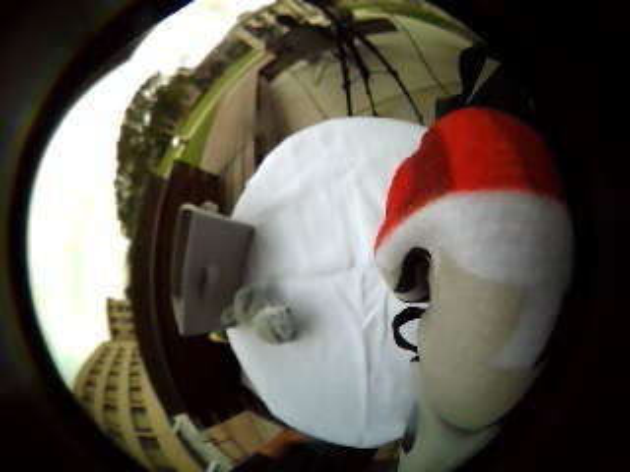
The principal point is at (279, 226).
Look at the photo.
Q1. Guess how far the spot at pixel x=184, y=321 is from the lens.
(A) 192 millimeters
(B) 134 millimeters
(C) 389 millimeters
(D) 273 millimeters
A1. (D) 273 millimeters

Q2. Guess how far the spot at pixel x=195, y=288 is from the lens.
(A) 199 millimeters
(B) 286 millimeters
(C) 410 millimeters
A2. (B) 286 millimeters

Q3. Guess how far the spot at pixel x=170, y=260 is from the lens.
(A) 2644 millimeters
(B) 934 millimeters
(C) 4447 millimeters
(D) 1572 millimeters
A3. (B) 934 millimeters

Q4. Guess how far the spot at pixel x=262, y=303 is from the lens.
(A) 281 millimeters
(B) 165 millimeters
A4. (A) 281 millimeters

Q5. Guess how far the spot at pixel x=375, y=270 is from the lens.
(A) 345 millimeters
(B) 186 millimeters
A5. (B) 186 millimeters

